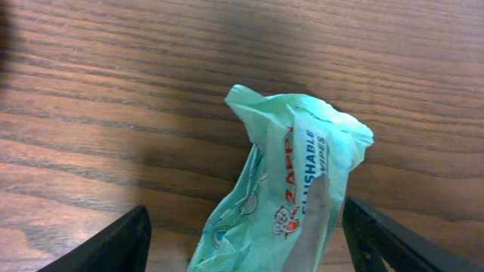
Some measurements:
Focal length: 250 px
the teal wipes packet approach depth from fingertips (metres) = 0.013
lateral move to align with the teal wipes packet (metres; positive means right) = +0.028
wrist cam up-down from the tool axis to the teal wipes packet (metres; use signs: + is up) = +0.030
